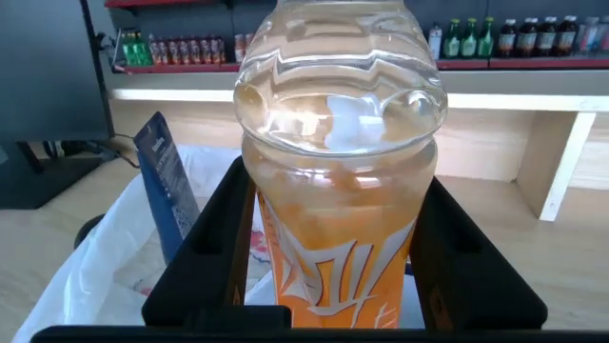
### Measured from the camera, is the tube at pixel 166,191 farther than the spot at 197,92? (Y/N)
N

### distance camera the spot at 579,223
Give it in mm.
Estimated at 394 mm.

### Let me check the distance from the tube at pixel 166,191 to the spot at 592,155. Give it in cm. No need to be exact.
Around 55 cm, point to point.

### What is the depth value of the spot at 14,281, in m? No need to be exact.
Roughly 0.39 m.

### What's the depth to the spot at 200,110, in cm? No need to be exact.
The camera is 62 cm from the spot at 200,110.

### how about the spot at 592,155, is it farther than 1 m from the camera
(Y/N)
N

